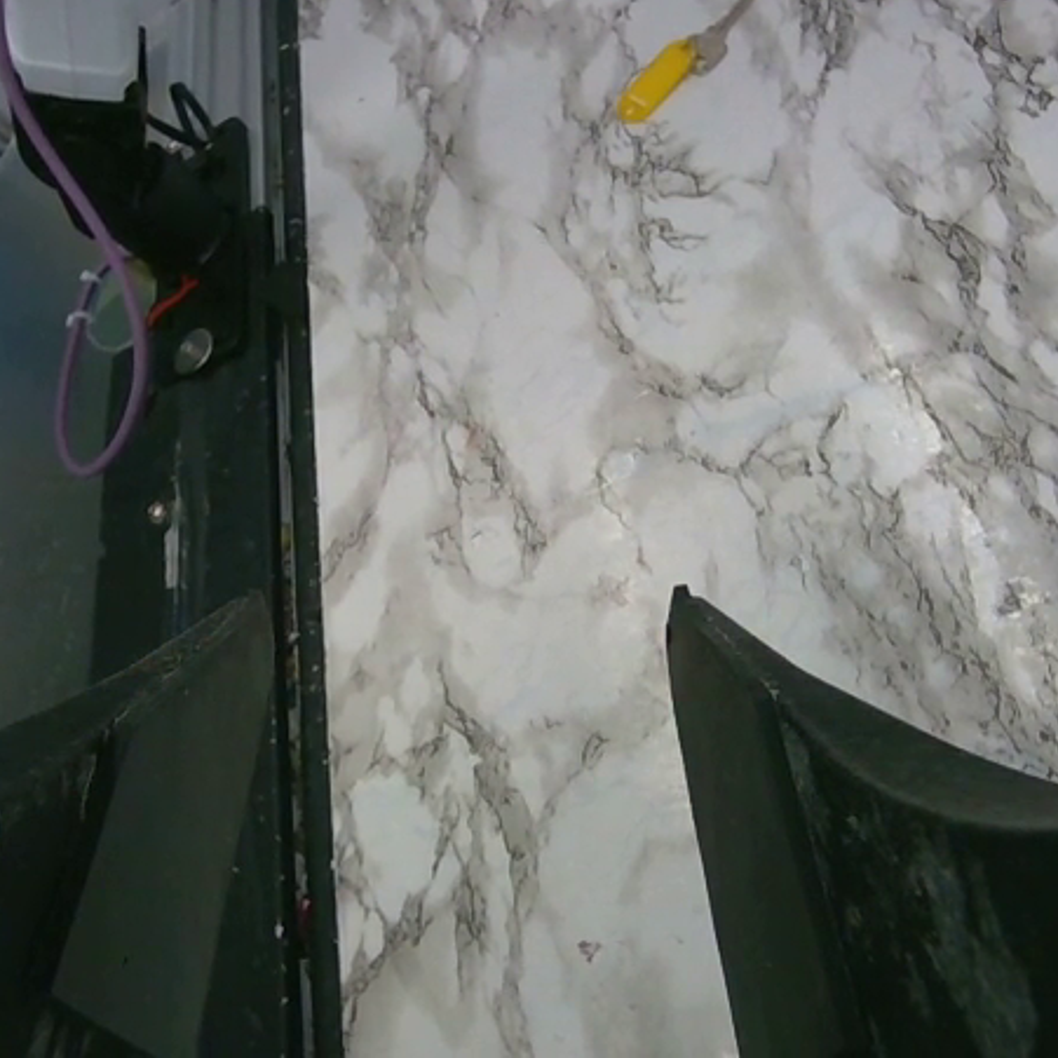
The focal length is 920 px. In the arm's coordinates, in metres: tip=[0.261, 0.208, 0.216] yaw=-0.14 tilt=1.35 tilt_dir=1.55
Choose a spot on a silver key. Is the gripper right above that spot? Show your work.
Silver key: at (711, 48)
Where the gripper would land: (761, 786)
Error right in the image ≈ 0.022 m (measured parallel to the ground, though from here the point appears left of the landing spot)
Error up in the image ≈ 0.341 m
Image right, in the arm's axes = (cos(yaw), sin(yaw)) = (cos(-0.14), sin(-0.14)) = (0.990, -0.140)
Image up, in the arm's axes = (-sin(yaw), cos(yaw)) = (0.140, 0.990)
Move = error right × image right + error up × image up = 0.022 × (0.990, -0.140) + 0.341 × (0.140, 0.990) = (0.070, 0.335) m
Goal = tip + move = (0.261, 0.208) + (0.070, 0.335) = (0.331, 0.543) m
Distance to move = √(0.070² + 0.335²) = 0.342 m
Lined up (within 0.02 m)? 0.342 ≥ 0.02, so no
